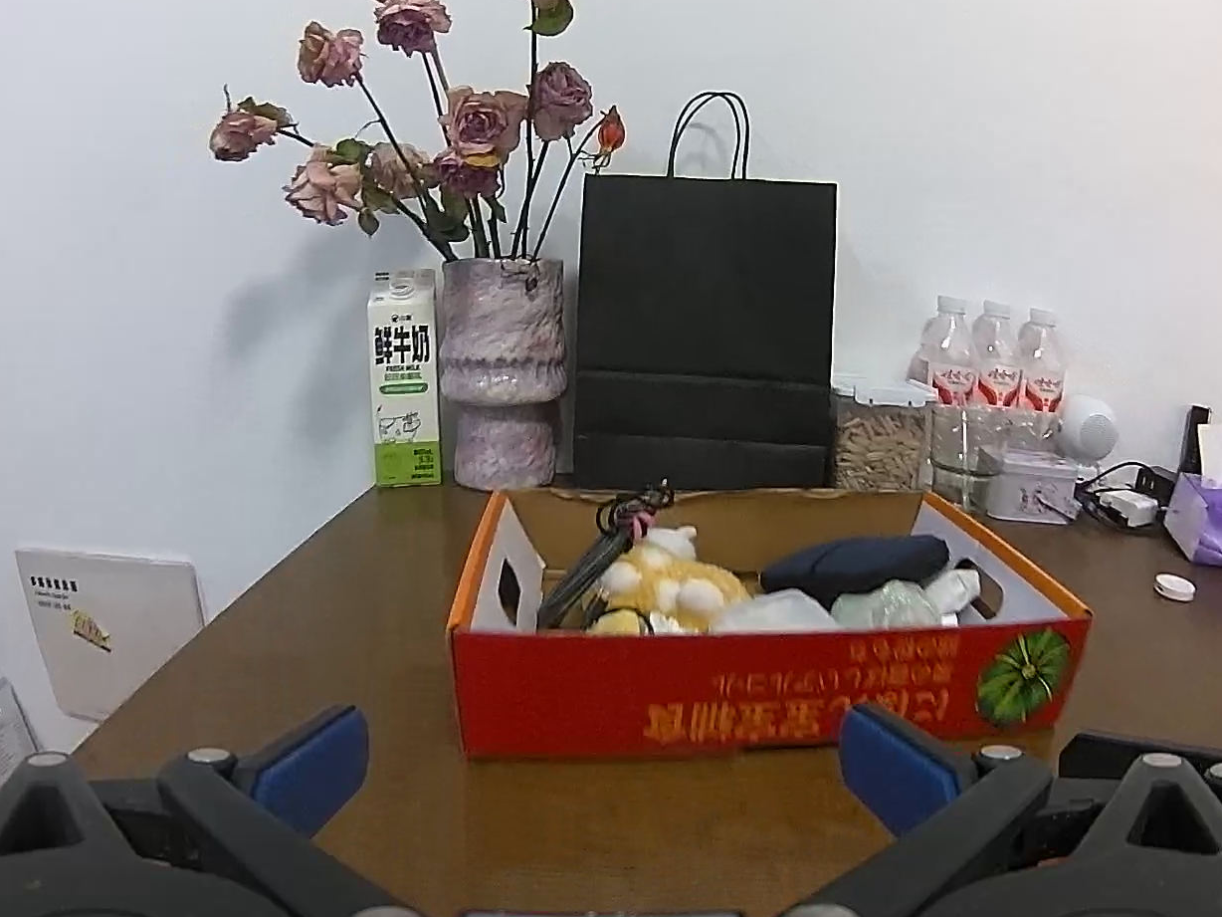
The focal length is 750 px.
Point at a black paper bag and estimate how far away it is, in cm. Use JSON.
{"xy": [706, 327], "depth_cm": 70.4}
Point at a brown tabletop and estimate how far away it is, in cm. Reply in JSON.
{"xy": [612, 836], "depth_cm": 29.7}
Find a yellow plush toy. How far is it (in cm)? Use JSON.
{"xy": [663, 585], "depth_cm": 43.6}
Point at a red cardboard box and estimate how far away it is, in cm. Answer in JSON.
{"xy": [762, 686], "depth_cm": 33.1}
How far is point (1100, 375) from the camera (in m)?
0.78
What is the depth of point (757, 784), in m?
0.33
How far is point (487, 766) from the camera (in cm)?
34.2
